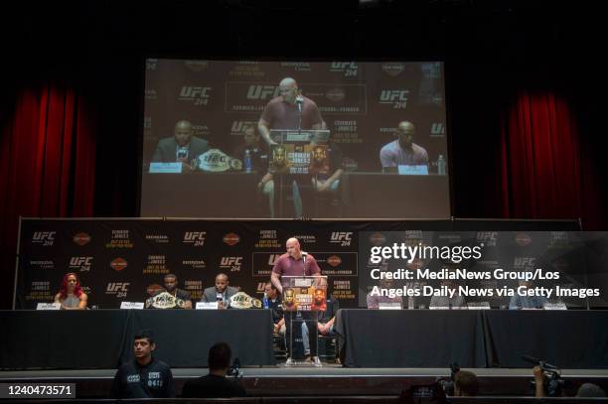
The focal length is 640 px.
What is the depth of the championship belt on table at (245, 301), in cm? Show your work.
Edge pixels: (228, 301), (260, 301)
Real size ≈ 36.1 cm
Size in the image = 260 - 228 = 32 px
Depth = focal length · real size / size in the image = 640 · 36.1 / 32 = 722.0 cm
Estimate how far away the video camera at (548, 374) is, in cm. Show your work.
Edge pixels: (523, 355), (559, 395)
Real size ≈ 28.7 cm
Size in the image = √((559 - 523)² + (395 - 355)²) = 54 px
Depth = focal length · real size / size in the image = 640 · 28.7 / 54 = 340.1 cm
